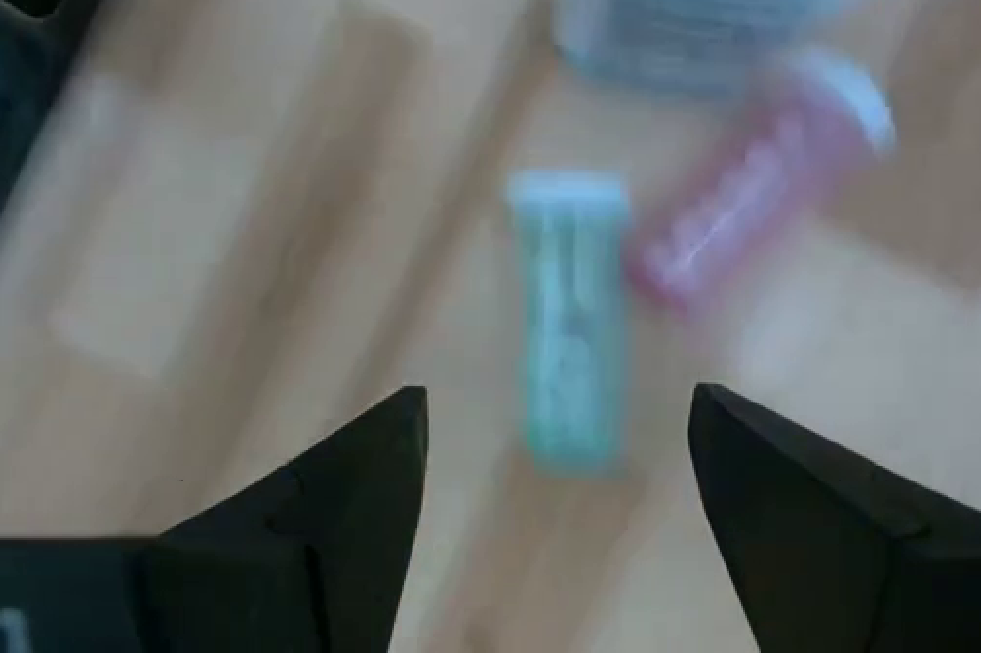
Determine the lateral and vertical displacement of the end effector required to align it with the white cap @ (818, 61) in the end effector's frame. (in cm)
The alignment correction needed for the white cap @ (818, 61) in the gripper's frame is 7 centimetres right and 6 centimetres up.
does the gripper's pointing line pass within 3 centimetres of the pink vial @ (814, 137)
No
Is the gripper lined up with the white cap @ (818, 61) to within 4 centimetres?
No
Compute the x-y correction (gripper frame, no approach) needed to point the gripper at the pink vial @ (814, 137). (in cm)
It's 7 centimetres right and 4 centimetres up in the gripper's frame.
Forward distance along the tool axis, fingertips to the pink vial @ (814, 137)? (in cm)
The pink vial @ (814, 137): 6 centimetres.
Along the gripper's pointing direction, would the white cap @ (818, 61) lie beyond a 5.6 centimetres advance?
Yes
